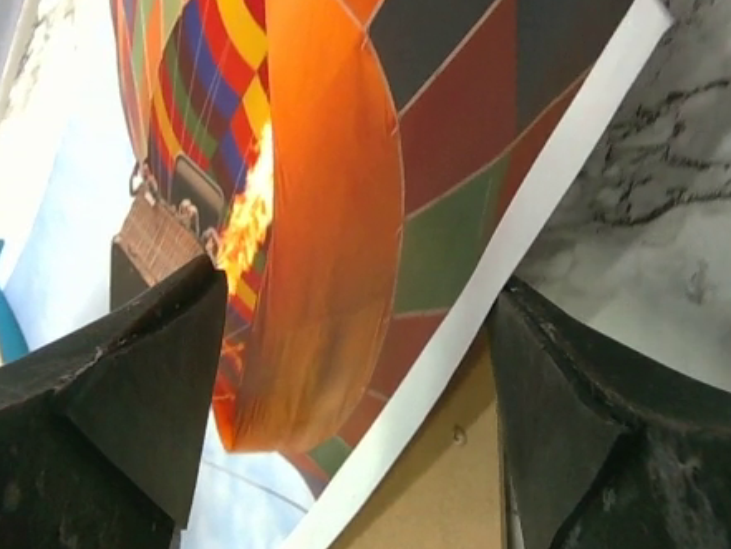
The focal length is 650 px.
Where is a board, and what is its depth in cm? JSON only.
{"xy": [423, 496], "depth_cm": 19.5}
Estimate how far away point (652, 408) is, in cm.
7.0
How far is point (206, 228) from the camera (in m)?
0.278
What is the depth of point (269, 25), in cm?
24.0
